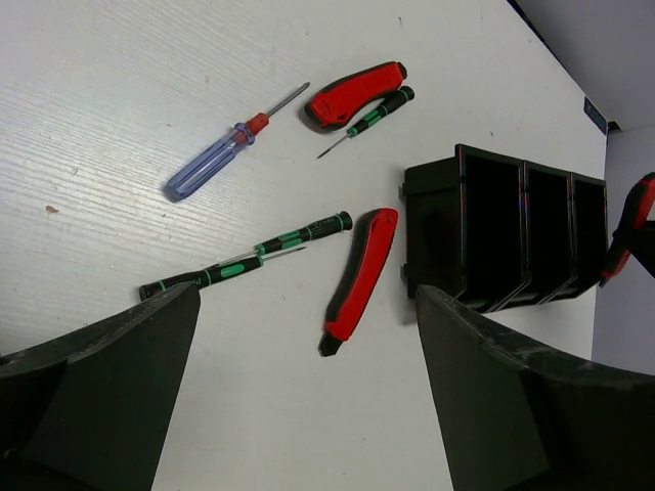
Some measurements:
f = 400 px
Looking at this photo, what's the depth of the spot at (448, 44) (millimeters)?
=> 509 mm
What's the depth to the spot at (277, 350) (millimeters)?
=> 353 mm
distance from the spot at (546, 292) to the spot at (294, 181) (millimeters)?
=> 390 mm
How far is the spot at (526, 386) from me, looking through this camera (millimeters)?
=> 70 mm
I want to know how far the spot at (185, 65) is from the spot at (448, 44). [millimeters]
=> 354 mm
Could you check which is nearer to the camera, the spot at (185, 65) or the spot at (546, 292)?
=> the spot at (185, 65)
